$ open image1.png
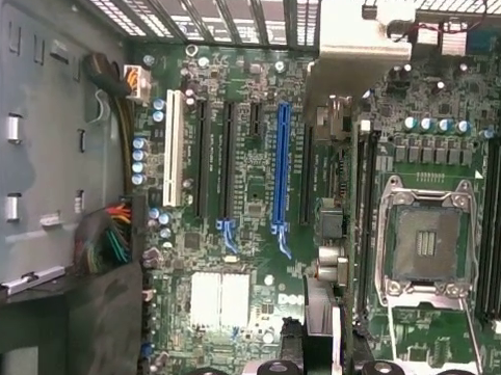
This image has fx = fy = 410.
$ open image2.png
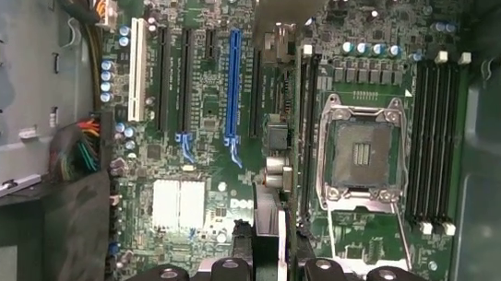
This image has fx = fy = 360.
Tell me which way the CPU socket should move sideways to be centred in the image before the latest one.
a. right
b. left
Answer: b.
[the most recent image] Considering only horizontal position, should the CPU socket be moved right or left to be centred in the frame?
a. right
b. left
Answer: b.
